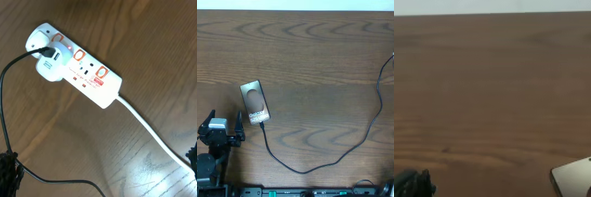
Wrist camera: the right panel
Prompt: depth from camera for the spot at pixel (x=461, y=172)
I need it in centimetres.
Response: Approximately 32.9 cm.

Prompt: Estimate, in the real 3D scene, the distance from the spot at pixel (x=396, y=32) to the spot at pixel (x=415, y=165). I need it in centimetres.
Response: Approximately 29.5 cm.

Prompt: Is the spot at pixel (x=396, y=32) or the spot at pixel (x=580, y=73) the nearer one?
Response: The spot at pixel (x=580, y=73).

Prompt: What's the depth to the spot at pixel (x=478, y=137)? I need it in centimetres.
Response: Approximately 36.1 cm.

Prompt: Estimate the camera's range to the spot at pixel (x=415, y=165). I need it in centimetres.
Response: Approximately 34.6 cm.

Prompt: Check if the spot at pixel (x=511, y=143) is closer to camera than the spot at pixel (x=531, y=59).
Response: Yes.

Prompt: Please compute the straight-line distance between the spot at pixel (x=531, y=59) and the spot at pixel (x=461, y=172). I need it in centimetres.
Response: Approximately 19.5 cm.

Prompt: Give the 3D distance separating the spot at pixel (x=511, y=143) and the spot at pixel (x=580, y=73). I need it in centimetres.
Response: Approximately 14.0 cm.

